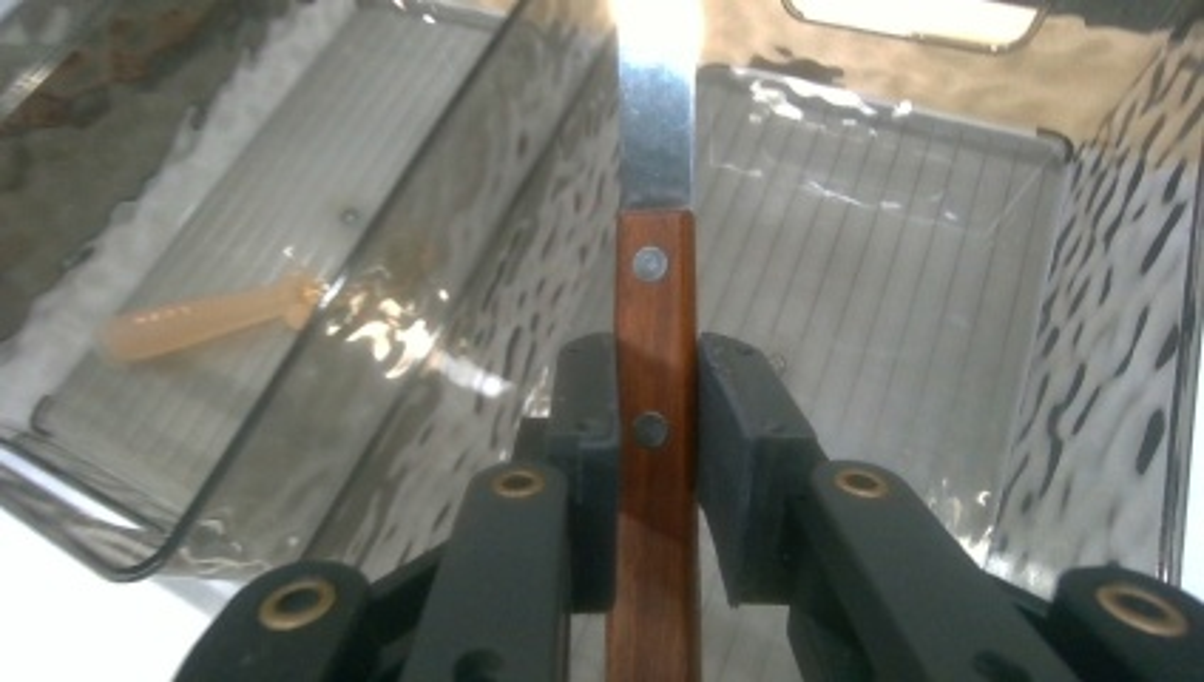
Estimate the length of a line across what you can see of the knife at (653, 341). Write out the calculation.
Real size ≈ 1.1 cm
Endpoints: (617, 341), (694, 341)
Size in the image = 694 - 617 = 77 px
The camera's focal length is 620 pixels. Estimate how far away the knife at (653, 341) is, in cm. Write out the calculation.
Depth = focal length · real size / size in the image = 620 · 1.1 / 77 = 8.9 cm
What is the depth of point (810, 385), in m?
0.206
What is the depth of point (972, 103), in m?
0.232
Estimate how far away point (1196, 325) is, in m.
0.123
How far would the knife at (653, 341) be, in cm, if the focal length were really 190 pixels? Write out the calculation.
Depth = focal length · real size / size in the image = 190 · 1.1 / 77 = 2.7 cm
